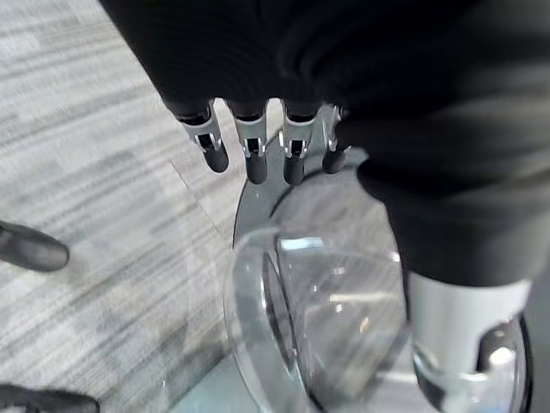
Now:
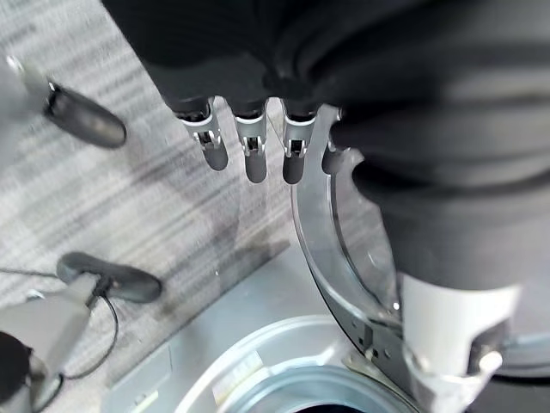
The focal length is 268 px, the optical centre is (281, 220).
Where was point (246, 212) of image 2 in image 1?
[195, 312]
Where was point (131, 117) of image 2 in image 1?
[76, 240]
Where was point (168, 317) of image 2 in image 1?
out of view
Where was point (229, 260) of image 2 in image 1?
[177, 365]
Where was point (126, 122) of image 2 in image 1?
[70, 245]
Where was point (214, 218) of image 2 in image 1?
[160, 325]
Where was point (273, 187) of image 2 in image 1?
[220, 283]
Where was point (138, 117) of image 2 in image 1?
[83, 239]
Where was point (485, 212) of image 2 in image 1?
on the gripper
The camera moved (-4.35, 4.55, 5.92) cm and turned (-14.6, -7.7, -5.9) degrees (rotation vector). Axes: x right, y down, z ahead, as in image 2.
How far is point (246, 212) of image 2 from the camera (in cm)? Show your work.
In image 1: (195, 312)
Lens distortion: small
Without the rotation = (195, 312) rotated by (14.6, 7.7, 5.9) degrees = (232, 232)
Parallax in y = 232 - 212 = 20 px
Pixels from centre = 232 - 220 = 12 px
Depth = (focal length · move down - pixels from centre · move ahead) / parallax = (268 · 4.55 - 12 · 5.92) / 20 = (1219.4 - 71.04) / 20 = 1148.36 / 20 = 57.4 cm
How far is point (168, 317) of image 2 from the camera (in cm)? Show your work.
In image 1: out of view, so can't triangulate
Depth ≈ 56.9 cm
